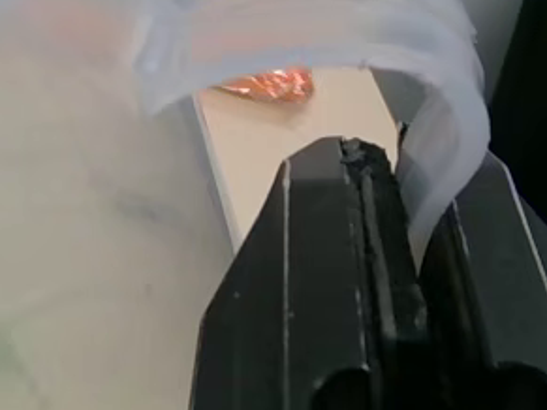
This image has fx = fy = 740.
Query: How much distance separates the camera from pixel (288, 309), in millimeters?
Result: That's 62 millimeters.
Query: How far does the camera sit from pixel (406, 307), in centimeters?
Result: Its depth is about 6.2 centimeters.
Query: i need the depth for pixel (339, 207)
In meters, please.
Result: I'd say 0.070 meters.
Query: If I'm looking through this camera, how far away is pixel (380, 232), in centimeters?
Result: Approximately 6.8 centimeters.
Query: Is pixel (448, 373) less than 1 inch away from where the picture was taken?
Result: No
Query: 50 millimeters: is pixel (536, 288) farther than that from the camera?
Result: Yes
